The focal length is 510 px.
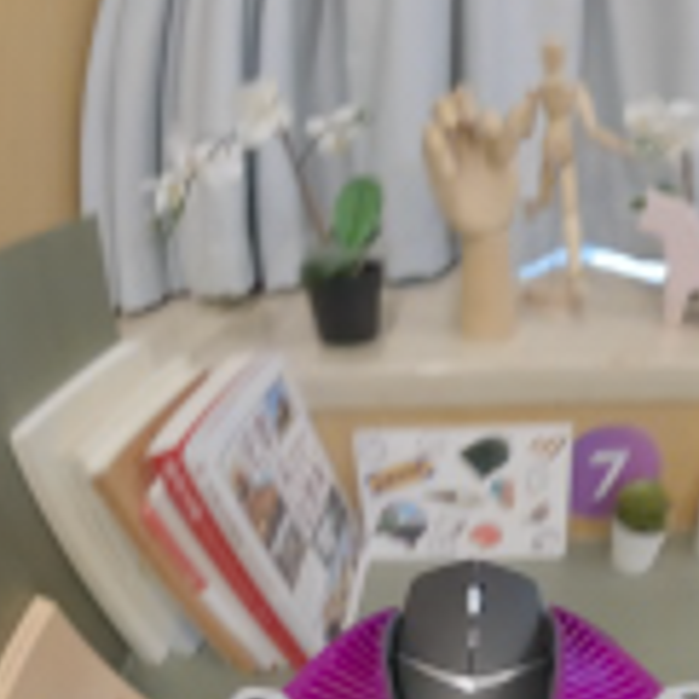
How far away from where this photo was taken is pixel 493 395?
0.451m

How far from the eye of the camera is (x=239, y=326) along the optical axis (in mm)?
664

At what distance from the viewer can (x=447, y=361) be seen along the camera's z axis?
461 millimetres

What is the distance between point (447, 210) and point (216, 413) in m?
0.276

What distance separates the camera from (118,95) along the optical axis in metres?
0.694

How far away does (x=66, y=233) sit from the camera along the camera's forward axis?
40.9 centimetres

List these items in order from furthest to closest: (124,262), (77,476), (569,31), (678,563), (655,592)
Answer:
(124,262) > (569,31) > (678,563) > (655,592) > (77,476)

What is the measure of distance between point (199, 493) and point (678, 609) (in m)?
0.444

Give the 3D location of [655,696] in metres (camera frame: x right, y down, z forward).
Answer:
(0.060, 0.072, 0.072)

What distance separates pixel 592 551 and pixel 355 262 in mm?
396

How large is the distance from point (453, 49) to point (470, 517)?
686mm

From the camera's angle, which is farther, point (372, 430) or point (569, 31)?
point (569, 31)

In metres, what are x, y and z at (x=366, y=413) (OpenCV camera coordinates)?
(0.016, 0.060, 0.485)

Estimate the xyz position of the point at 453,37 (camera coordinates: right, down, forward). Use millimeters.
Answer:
(133, -511, 692)

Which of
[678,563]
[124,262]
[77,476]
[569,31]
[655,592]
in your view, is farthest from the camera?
[124,262]

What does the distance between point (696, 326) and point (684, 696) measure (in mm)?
533

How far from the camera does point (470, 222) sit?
0.456 metres

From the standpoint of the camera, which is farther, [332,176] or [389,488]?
[332,176]

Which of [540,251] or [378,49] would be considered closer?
[378,49]

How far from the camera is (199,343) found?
2.058 feet

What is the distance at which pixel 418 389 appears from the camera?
1.525 ft

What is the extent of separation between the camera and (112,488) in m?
0.334

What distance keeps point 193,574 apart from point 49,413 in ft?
0.587
